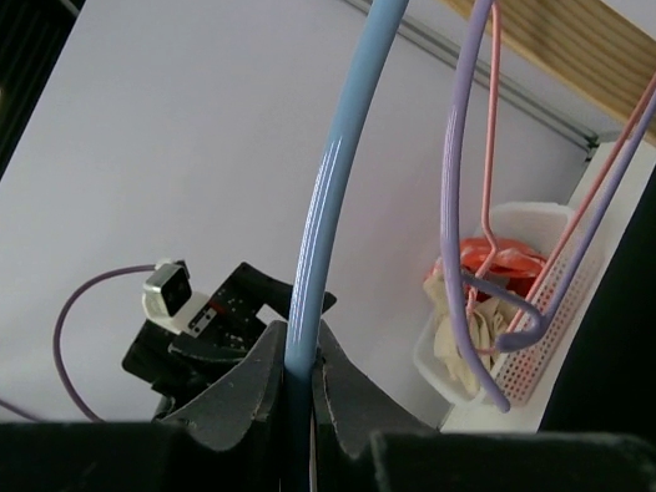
How far away from the viewer does the point at (71, 126) sit? A rough figure will do. Spell it out. Eighty-four centimetres
State how much farther from the camera the point at (137, 319) is than the point at (278, 340). A rough figure will do. Spell it out. Seventy-nine centimetres
Quick one: the point at (274, 355) or the point at (45, 72), which is farther out from the camera? The point at (45, 72)
What's the depth to the point at (266, 18)? A rough figure will do. Spell it out. Eighty-six centimetres
So how far away from us is the point at (558, 77) in this picture? A rough figure will do. Spell it out. Thirty-two centimetres
